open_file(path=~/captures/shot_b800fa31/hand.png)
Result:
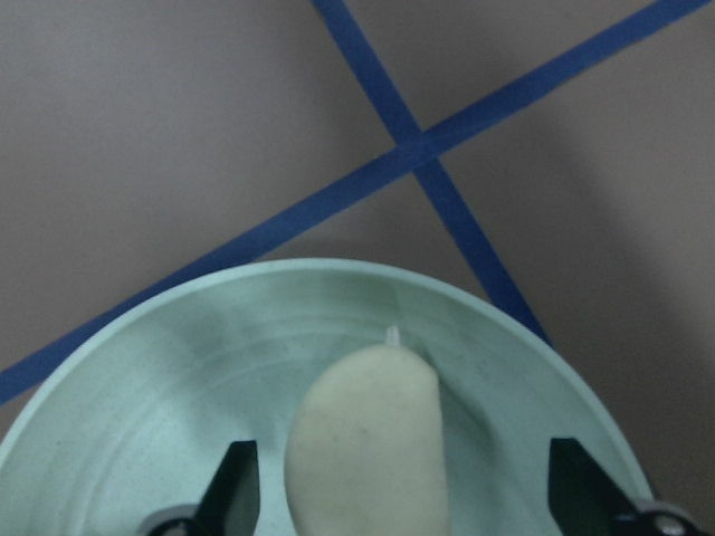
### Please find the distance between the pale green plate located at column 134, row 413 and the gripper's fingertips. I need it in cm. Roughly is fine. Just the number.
8

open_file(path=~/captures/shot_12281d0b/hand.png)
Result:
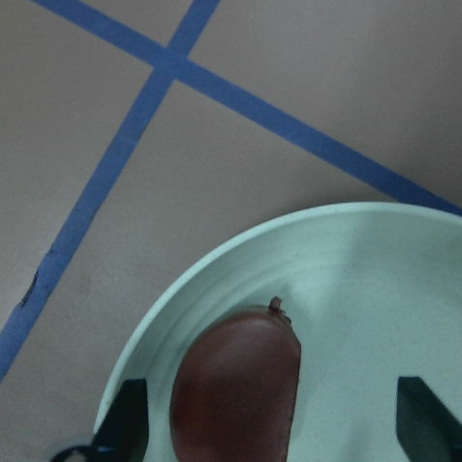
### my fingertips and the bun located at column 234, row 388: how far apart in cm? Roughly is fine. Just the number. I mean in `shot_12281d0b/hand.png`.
2

